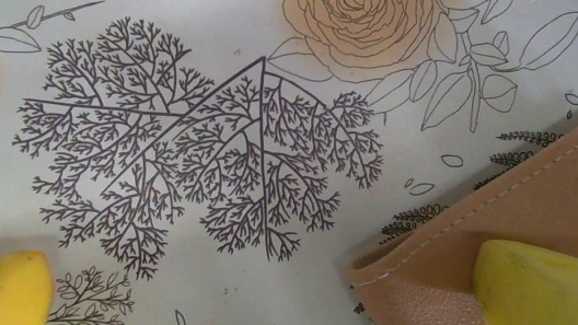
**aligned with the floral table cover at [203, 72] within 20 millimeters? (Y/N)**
N

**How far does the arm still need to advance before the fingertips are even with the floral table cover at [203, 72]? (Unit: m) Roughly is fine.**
around 0.03 meters

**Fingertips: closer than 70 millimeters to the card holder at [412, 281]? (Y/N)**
Y

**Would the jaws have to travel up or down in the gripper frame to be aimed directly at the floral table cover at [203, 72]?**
up

